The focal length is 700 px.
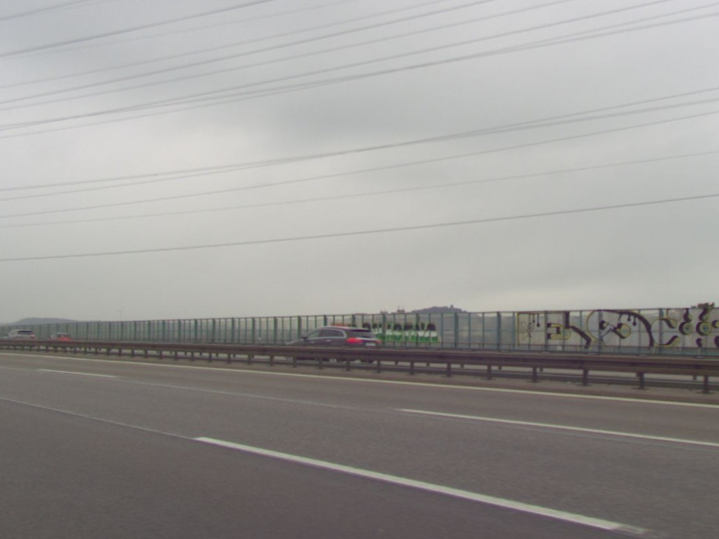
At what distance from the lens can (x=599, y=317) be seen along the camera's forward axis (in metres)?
36.2

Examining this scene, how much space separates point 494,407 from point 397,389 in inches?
182

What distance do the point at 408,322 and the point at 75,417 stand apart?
116 feet

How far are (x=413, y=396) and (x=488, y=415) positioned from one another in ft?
12.8

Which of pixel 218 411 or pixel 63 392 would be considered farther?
pixel 63 392

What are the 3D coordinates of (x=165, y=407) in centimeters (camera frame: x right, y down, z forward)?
(-375, 265, 1415)

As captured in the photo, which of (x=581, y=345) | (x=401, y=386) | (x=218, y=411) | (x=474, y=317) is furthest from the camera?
(x=474, y=317)

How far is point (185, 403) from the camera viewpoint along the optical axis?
14768 millimetres

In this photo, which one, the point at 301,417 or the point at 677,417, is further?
the point at 301,417

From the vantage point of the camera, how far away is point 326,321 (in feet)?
177

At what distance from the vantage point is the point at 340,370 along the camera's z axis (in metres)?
21.8

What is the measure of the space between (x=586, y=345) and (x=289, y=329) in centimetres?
2731

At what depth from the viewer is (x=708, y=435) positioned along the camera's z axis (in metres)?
8.76

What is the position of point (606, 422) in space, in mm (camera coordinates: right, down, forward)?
(3799, 2284, 10343)

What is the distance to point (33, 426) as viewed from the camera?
1175cm

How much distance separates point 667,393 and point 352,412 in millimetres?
6443

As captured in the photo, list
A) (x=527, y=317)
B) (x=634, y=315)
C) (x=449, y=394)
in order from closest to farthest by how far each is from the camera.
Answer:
1. (x=449, y=394)
2. (x=634, y=315)
3. (x=527, y=317)

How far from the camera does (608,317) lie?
35753 mm

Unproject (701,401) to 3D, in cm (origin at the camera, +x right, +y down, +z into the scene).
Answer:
(623, 233, 1211)

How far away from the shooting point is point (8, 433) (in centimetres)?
1110

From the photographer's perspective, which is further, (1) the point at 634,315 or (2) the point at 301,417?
(1) the point at 634,315

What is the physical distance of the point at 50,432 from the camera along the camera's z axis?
1109 cm

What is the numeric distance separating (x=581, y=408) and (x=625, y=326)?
81.7 feet
